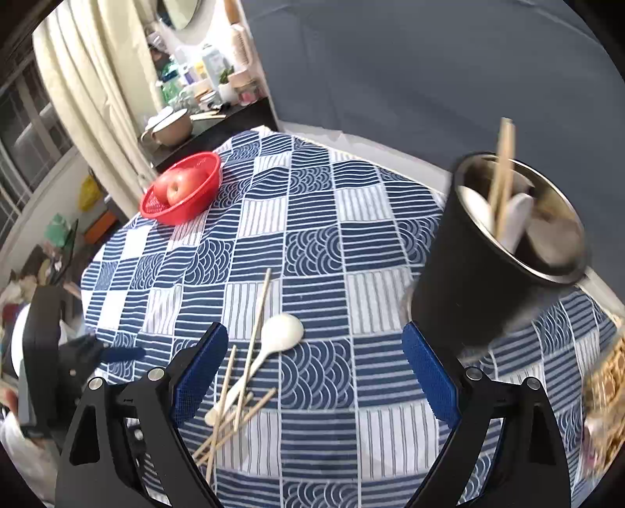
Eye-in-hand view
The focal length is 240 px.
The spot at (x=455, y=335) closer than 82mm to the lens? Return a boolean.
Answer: false
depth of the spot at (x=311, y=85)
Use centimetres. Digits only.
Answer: 41.0
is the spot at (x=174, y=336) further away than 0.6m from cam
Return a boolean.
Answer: false
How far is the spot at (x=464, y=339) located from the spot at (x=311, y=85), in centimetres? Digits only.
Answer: 51.4
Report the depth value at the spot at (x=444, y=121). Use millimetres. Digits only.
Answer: 274
